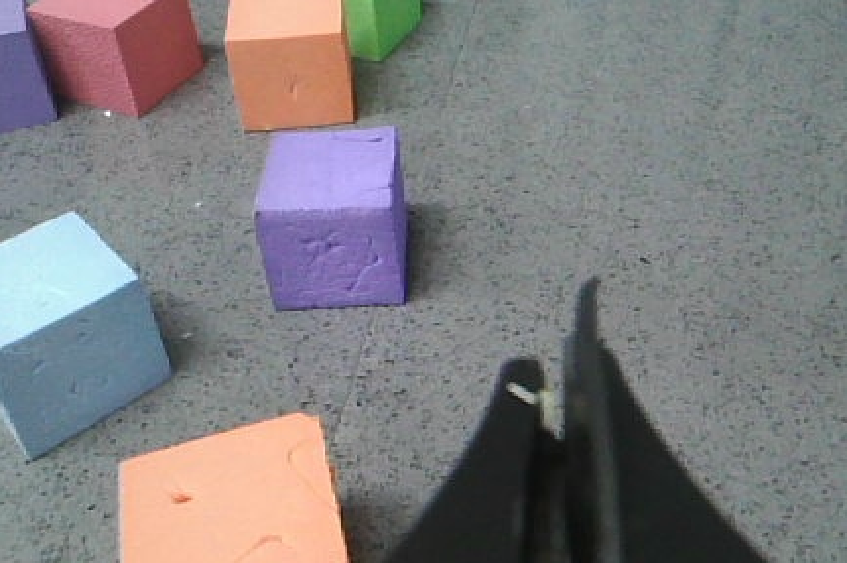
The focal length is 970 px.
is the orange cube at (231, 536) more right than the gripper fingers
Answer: no
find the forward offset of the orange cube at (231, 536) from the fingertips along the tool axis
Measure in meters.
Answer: 0.135
